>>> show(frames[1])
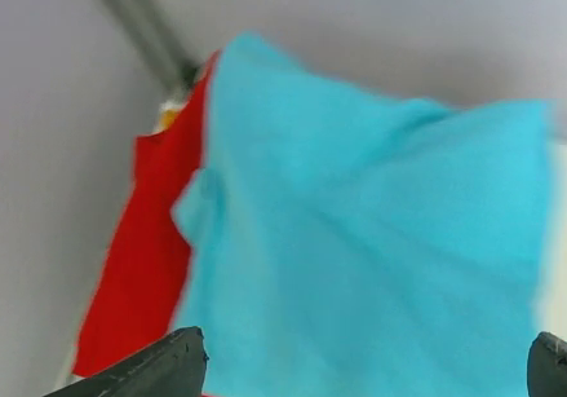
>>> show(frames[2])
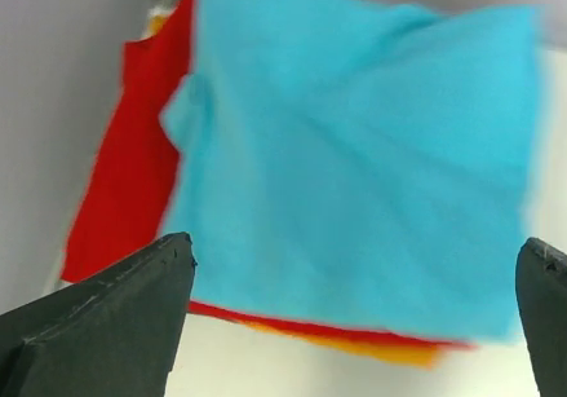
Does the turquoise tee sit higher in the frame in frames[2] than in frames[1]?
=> yes
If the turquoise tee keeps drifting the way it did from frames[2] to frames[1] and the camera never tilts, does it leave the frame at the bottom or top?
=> bottom
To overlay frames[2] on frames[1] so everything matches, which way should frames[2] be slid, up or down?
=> down
